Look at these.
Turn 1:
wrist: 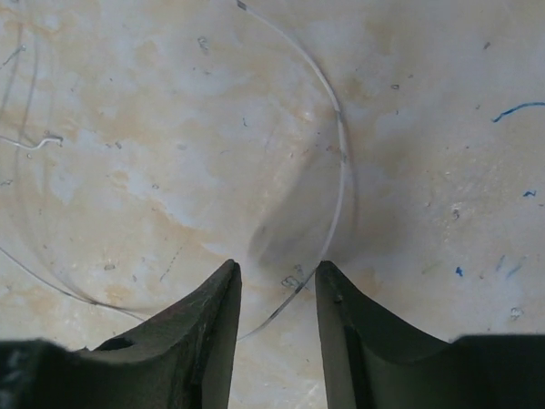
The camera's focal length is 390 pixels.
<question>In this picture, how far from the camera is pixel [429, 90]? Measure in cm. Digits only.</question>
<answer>12.5</answer>
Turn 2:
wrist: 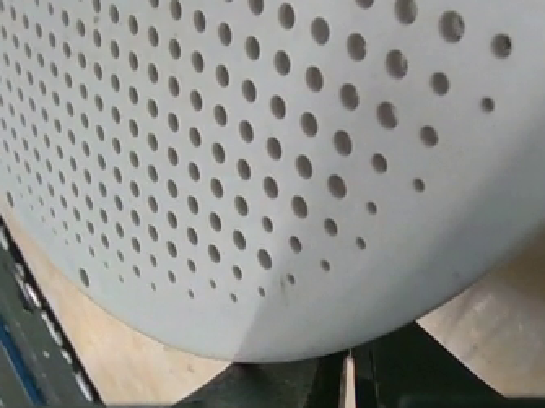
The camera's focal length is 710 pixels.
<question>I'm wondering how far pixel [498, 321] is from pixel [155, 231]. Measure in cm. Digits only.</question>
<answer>7.6</answer>
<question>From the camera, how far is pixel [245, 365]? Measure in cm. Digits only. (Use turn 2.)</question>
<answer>9.2</answer>
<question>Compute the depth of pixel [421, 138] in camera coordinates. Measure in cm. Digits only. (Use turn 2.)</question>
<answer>6.4</answer>
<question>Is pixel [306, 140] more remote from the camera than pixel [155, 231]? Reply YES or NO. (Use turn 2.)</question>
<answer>NO</answer>
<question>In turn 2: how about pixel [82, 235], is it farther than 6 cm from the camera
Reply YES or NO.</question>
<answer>YES</answer>
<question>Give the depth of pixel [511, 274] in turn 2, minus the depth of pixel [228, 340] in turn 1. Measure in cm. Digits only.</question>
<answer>2.1</answer>
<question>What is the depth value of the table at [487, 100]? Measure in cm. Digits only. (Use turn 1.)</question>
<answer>12.1</answer>
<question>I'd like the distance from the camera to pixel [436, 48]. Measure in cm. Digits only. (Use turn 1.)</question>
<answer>12.1</answer>
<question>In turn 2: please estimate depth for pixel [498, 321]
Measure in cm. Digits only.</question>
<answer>14.1</answer>
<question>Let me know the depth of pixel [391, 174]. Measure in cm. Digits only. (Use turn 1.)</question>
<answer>13.6</answer>
